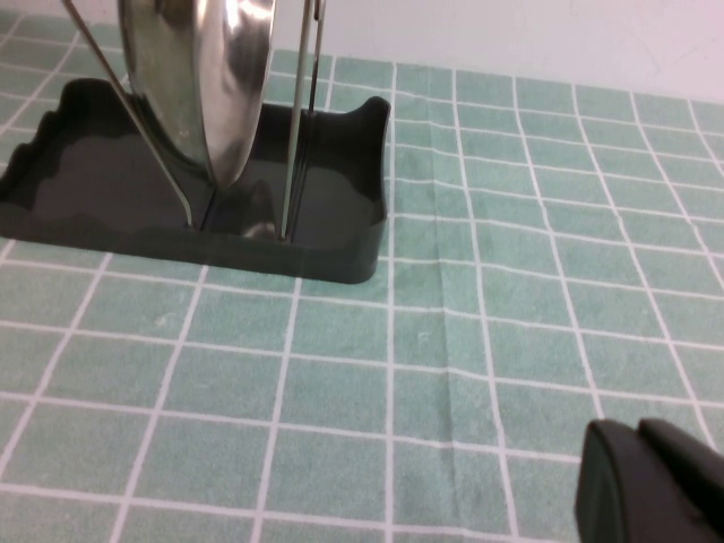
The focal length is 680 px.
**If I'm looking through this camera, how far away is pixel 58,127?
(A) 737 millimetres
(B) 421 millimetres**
(B) 421 millimetres

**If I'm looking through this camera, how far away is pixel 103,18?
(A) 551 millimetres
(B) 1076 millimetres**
(A) 551 millimetres

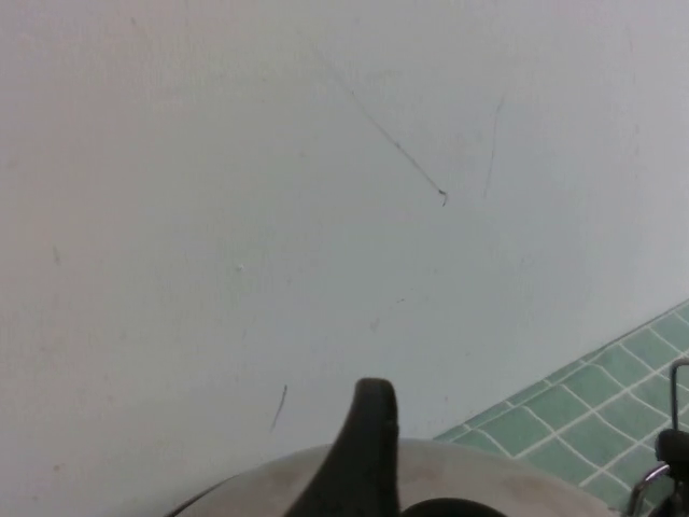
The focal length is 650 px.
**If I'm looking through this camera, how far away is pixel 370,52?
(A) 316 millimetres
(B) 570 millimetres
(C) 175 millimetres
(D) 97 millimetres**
(A) 316 millimetres

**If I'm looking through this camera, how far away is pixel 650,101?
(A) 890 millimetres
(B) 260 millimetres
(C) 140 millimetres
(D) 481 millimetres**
(D) 481 millimetres

